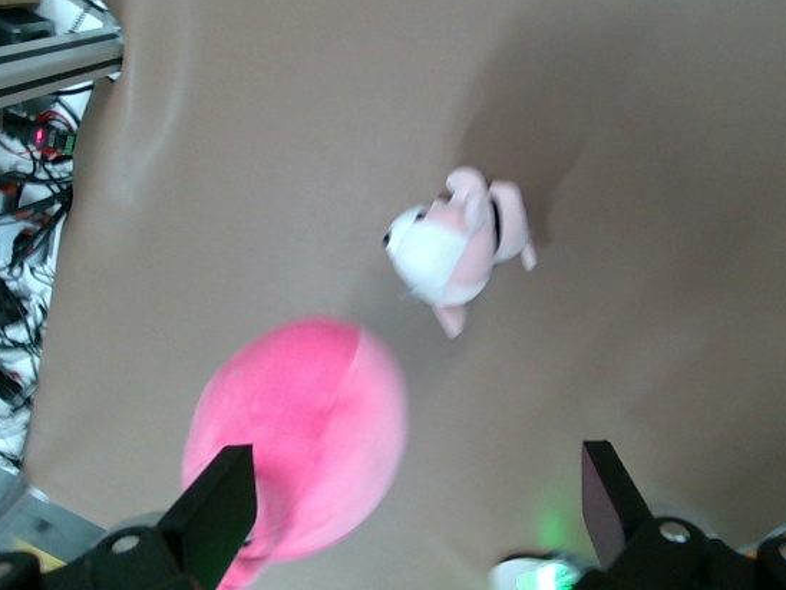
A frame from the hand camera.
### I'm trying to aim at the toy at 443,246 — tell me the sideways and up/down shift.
right by 0.1 inches / up by 0.6 inches

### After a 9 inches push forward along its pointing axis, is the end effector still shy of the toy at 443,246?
yes

